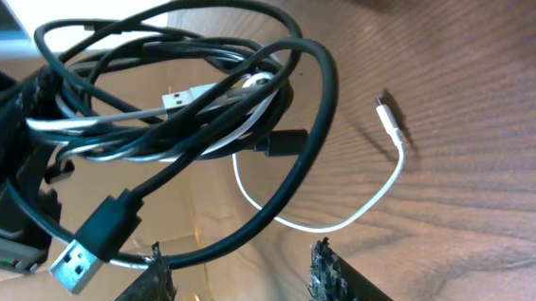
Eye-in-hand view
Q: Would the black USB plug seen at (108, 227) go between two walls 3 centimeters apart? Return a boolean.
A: true
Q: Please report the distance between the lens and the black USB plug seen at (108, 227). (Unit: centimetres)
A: approximately 9.7 centimeters
